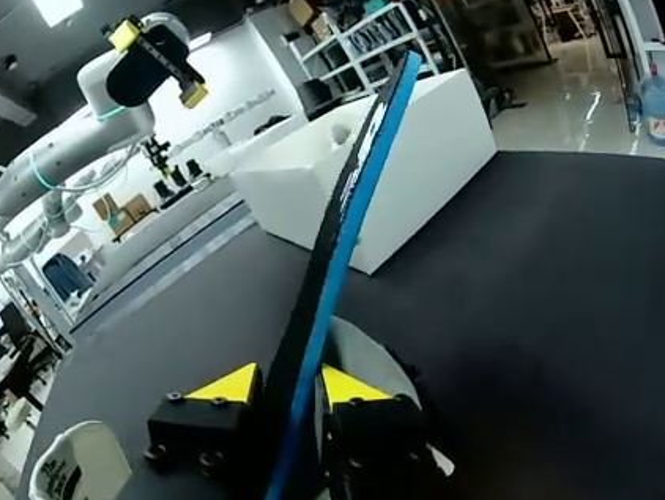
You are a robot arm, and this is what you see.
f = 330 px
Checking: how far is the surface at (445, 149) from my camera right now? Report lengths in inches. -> About 15.6in from the camera.
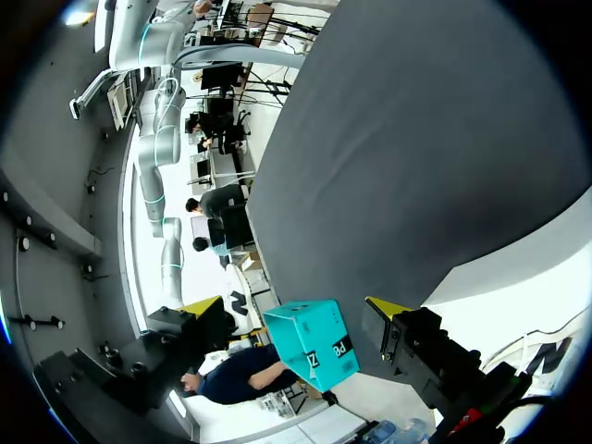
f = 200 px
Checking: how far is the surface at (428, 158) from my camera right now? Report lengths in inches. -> About 10.1in from the camera.
